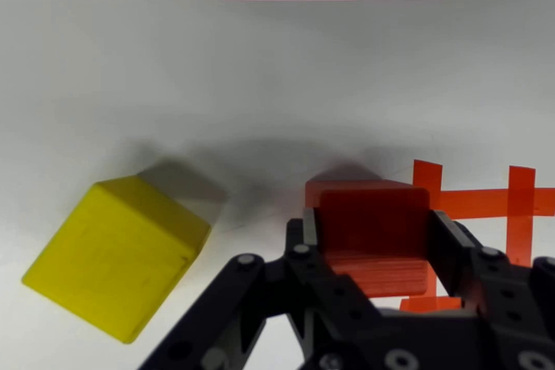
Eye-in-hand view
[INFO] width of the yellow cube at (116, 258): 4.8 centimeters.
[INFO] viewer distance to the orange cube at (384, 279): 15.9 centimeters.
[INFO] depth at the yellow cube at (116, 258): 14.0 centimeters.
